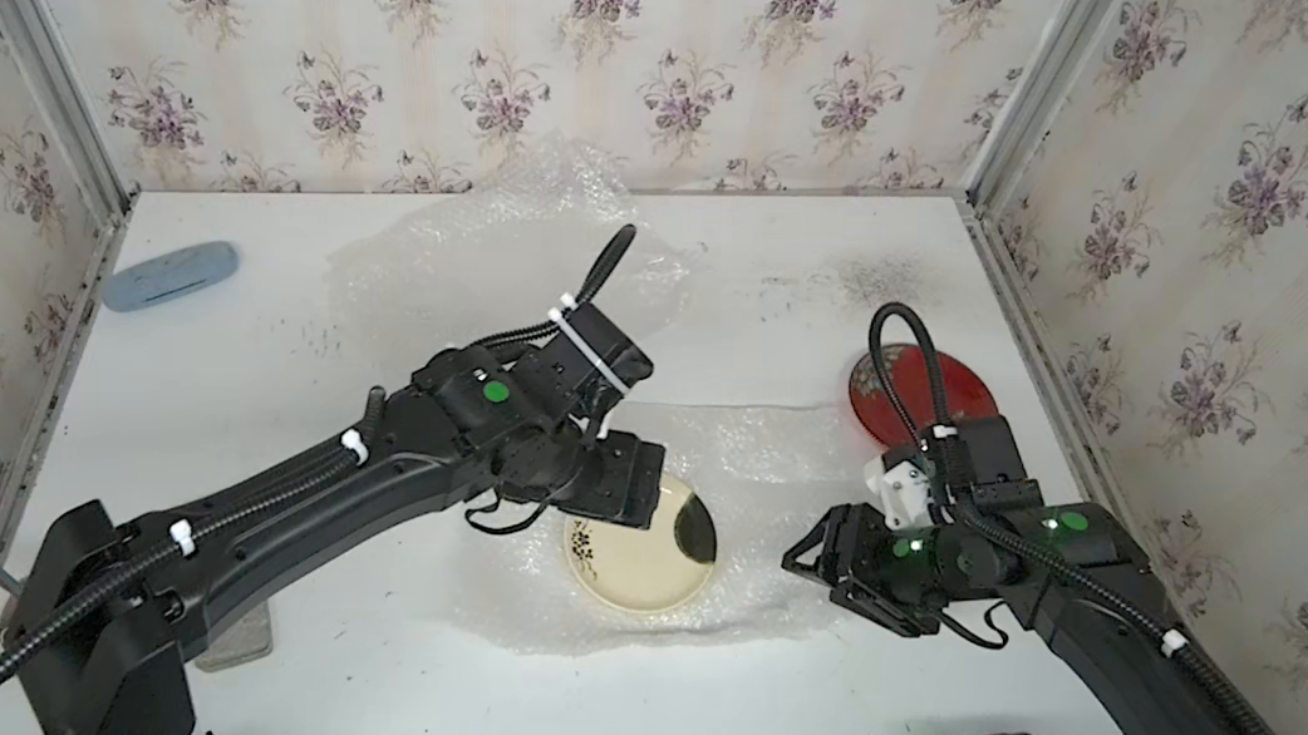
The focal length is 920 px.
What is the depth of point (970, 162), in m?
1.24
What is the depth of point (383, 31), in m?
1.08
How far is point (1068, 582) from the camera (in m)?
0.54
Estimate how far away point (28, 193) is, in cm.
106.7
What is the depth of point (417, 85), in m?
1.14
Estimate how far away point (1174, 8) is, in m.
0.94
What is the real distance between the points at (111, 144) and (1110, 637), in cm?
114.7
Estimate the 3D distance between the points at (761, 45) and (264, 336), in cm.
69.1
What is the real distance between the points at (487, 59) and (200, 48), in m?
0.34
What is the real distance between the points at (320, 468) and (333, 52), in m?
0.73
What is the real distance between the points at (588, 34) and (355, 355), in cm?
46.8
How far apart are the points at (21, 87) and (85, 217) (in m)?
0.20
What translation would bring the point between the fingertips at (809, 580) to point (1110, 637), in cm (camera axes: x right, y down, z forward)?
7.9, -6.2, -29.2
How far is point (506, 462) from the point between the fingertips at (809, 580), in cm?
40.4
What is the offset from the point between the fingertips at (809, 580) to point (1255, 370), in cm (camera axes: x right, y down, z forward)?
42.6, -18.1, 4.1
